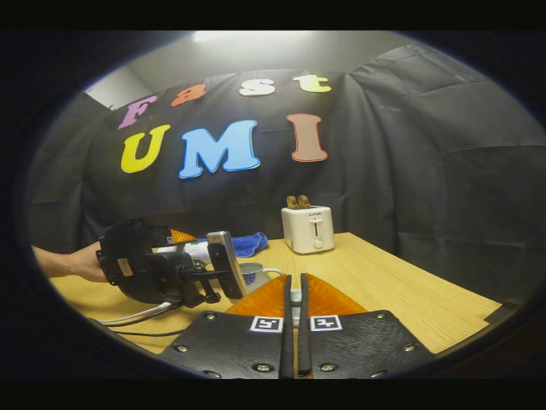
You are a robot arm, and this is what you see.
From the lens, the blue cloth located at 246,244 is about 0.593 metres away.
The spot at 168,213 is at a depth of 0.748 metres.
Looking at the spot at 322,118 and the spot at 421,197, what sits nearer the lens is the spot at 421,197.
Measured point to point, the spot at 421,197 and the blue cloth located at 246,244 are 0.635 metres apart.
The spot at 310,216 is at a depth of 0.487 metres.
